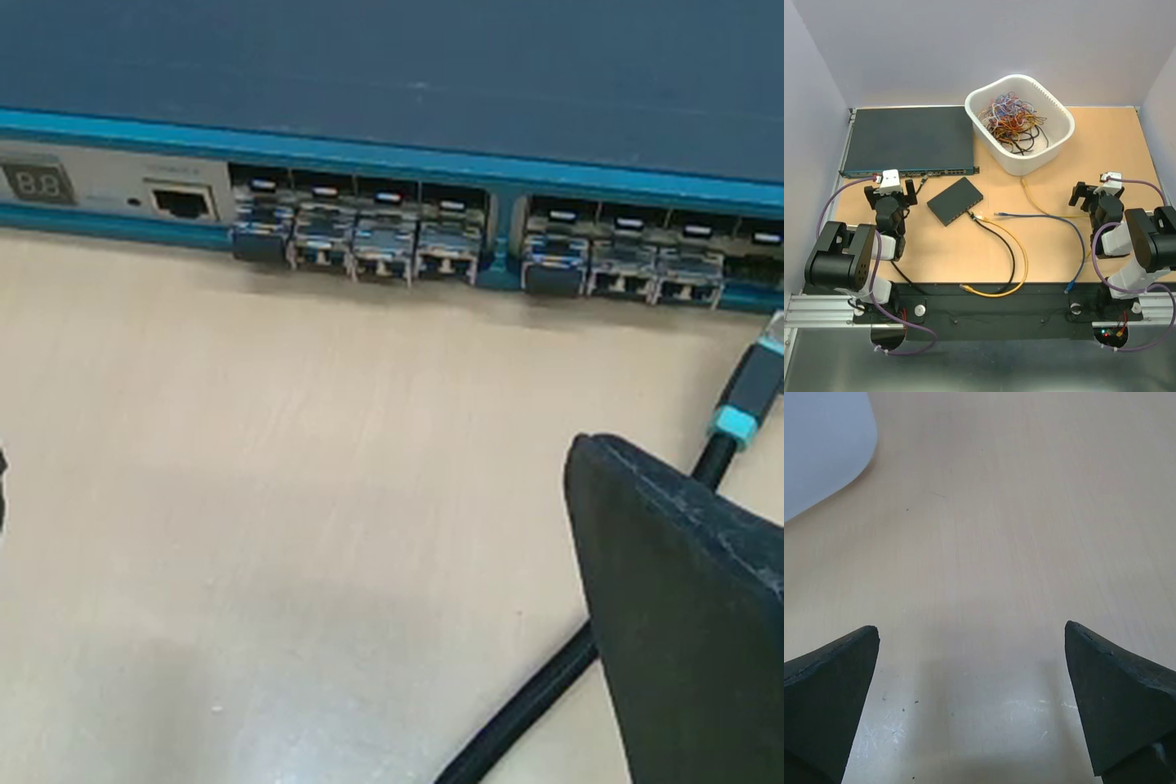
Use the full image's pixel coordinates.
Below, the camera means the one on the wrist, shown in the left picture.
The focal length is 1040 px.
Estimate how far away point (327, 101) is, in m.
0.223
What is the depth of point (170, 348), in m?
0.242
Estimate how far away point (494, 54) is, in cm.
22.6
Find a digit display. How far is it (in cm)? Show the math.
Position in the image: (33, 184)
Opposite edges: (7, 179), (70, 185)
Apparent size = √((70 - 7)² + (185 - 179)²) = 63 px
Real size ≈ 1.5 cm
Depth = focal length · real size / apparent size = 1040 · 1.5 / 63 = 24.8 cm
